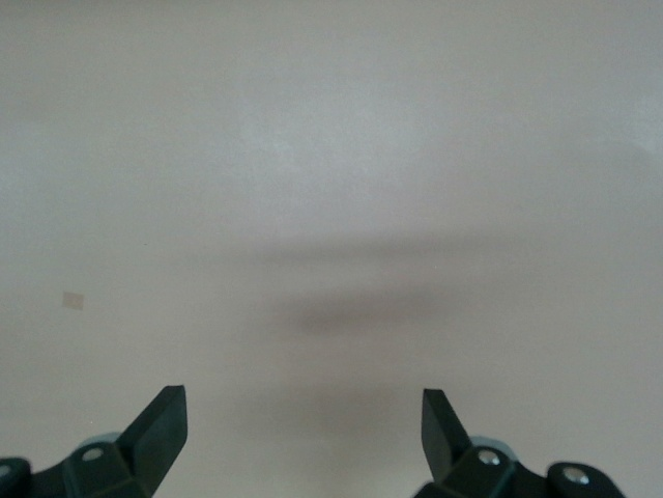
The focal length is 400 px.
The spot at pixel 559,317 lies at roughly 58.3 centimetres from the camera.
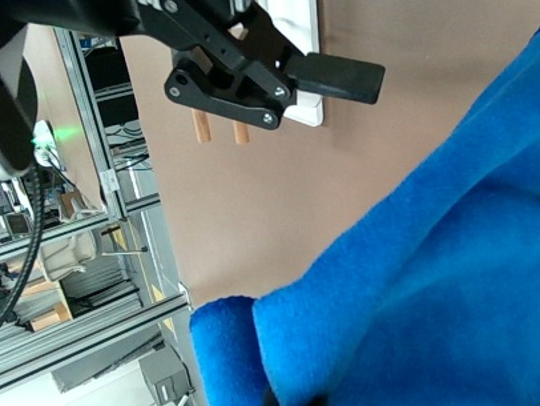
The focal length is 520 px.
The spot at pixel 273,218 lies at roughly 81.7 centimetres from the camera.
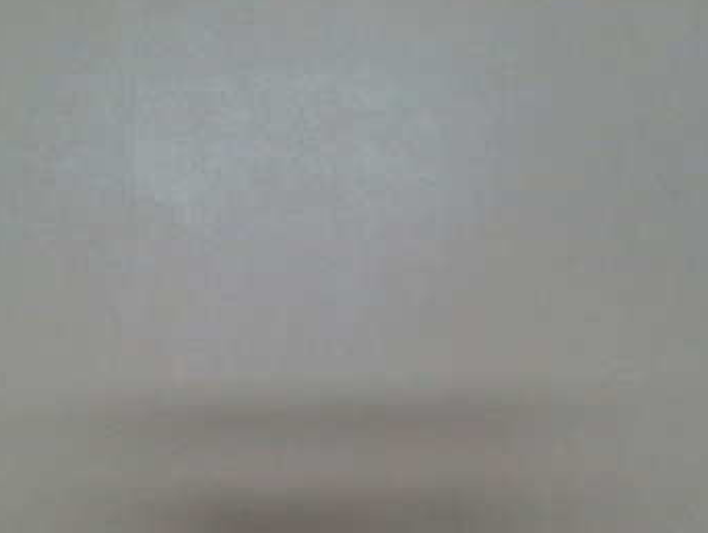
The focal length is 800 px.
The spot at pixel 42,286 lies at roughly 54.4 centimetres from the camera.
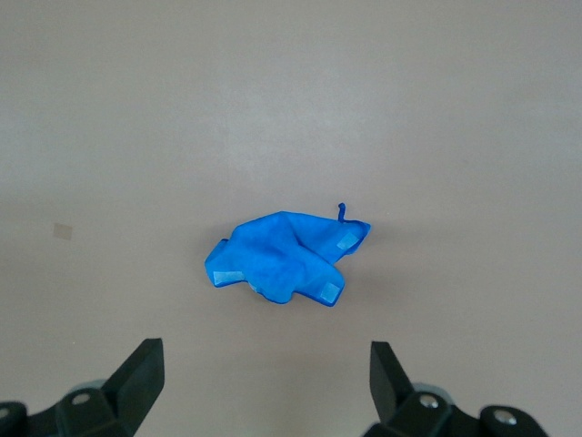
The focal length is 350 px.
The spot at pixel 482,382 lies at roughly 59.0 centimetres from the camera.
